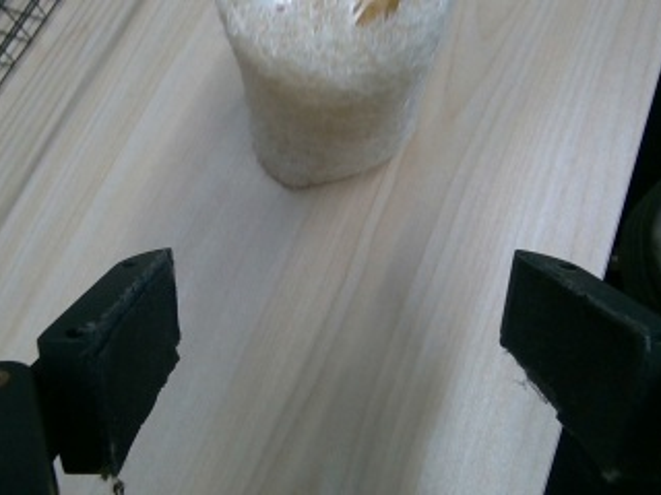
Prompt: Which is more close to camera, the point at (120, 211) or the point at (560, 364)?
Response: The point at (560, 364)

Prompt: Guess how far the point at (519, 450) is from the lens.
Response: About 149 mm

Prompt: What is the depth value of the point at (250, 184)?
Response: About 174 mm

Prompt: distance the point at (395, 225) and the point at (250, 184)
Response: About 58 mm

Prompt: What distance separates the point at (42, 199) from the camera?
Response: About 174 mm

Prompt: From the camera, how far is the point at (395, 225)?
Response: About 169 mm

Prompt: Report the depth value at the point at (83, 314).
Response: About 69 mm

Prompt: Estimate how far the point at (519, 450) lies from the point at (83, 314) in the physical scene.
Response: About 140 mm

